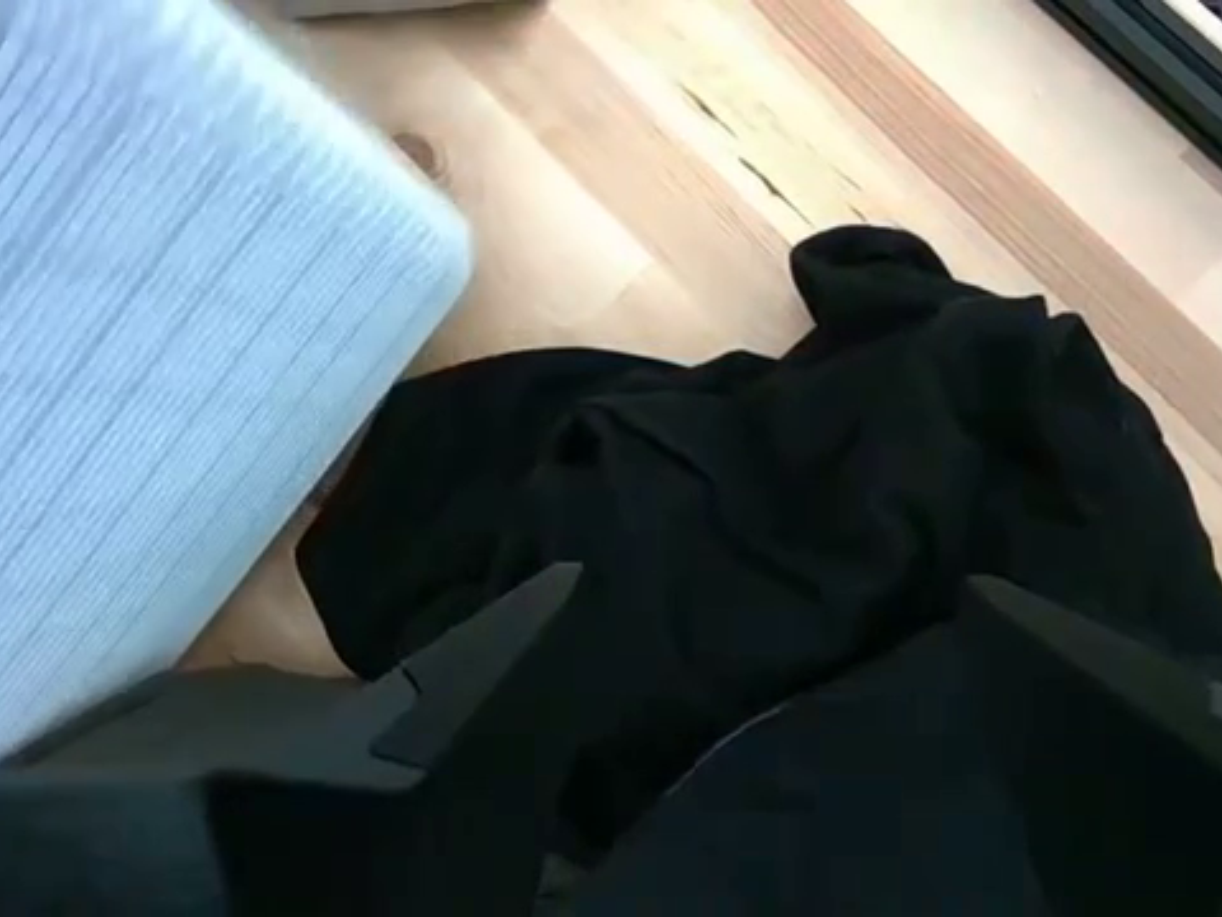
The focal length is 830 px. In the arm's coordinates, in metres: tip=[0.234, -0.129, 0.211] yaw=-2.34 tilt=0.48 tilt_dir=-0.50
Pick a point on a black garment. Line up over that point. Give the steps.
Black garment: at (826, 485)
Where the gripper would land: (797, 575)
Offset right in the picture ≈ 0.008 m
Offset up in the picture ≈ 0.025 m
Picture right, in the arm's axes = (cos(yaw), sin(yaw)) = (cos(-2.34), sin(-2.34)) = (-0.696, -0.718)
Picture up, in the arm's axes = (-sin(yaw), cos(yaw)) = (0.718, -0.696)
Move = offset right * picture right + offset up * picture up = 0.008 * (-0.696, -0.718) + 0.025 * (0.718, -0.696) = (0.012, -0.023) m
Target = tip + move = (0.234, -0.129) + (0.012, -0.023) = (0.246, -0.152) m
Length of the move = sqrt(0.012^2 + (-0.023)^2) = 0.026 m
Already lined up (within 0.02 m)? 0.026 >= 0.02, so no
